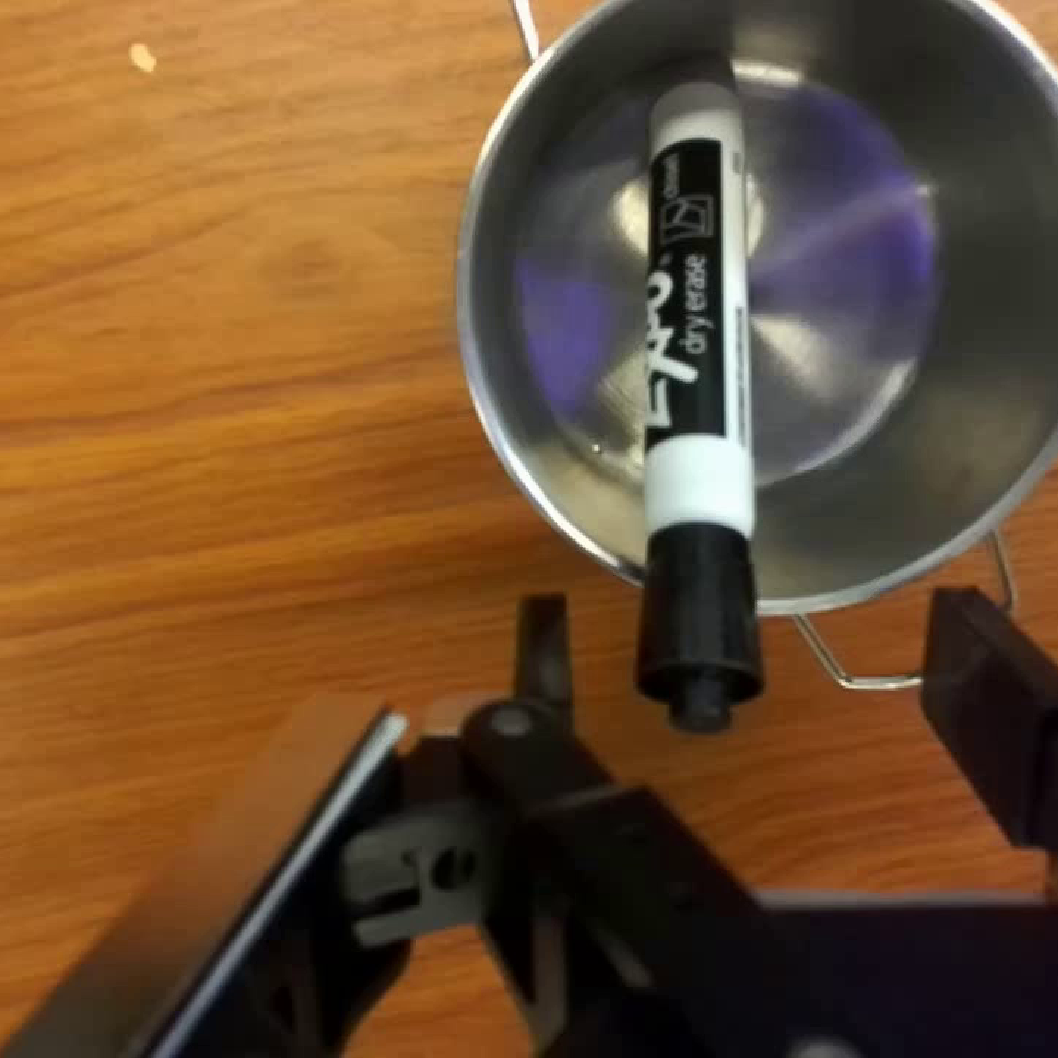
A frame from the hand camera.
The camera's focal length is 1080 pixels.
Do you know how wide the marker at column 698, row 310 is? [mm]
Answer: 16mm.
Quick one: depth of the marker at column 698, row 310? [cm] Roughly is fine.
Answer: 17cm.
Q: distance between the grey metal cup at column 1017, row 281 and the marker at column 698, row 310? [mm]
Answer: 54mm.
